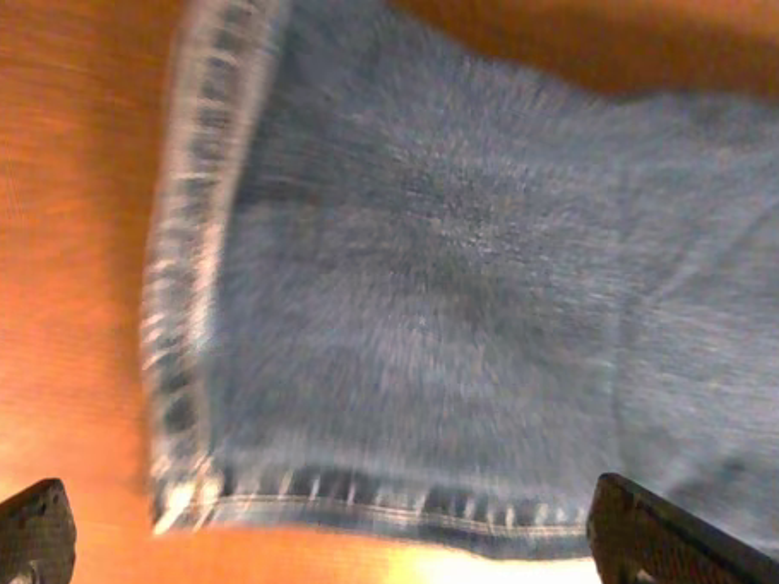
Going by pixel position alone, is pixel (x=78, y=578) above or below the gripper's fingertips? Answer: below
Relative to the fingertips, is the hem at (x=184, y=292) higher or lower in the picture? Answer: higher
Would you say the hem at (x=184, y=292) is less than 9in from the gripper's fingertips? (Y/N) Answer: Y
